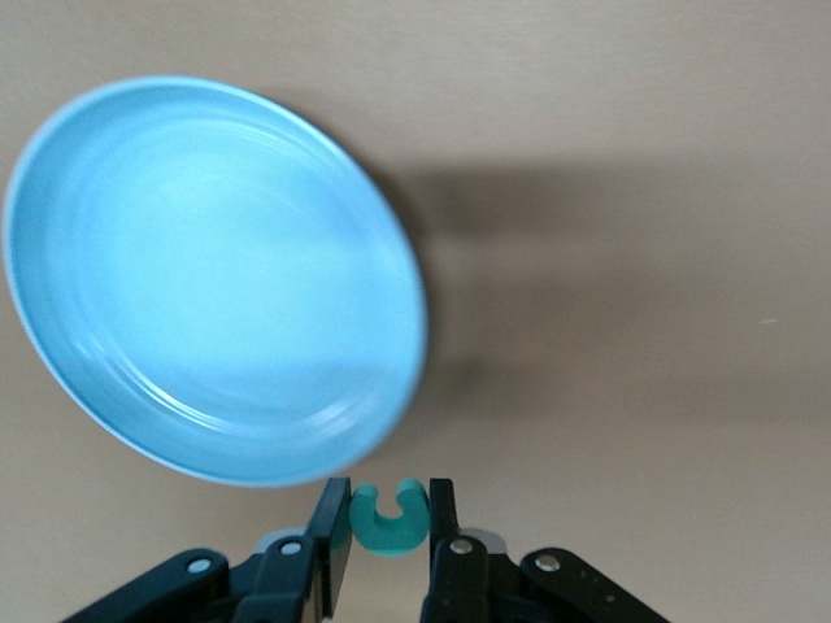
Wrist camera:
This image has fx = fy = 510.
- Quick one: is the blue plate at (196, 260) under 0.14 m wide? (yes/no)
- no
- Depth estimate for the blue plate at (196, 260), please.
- 24.1 cm
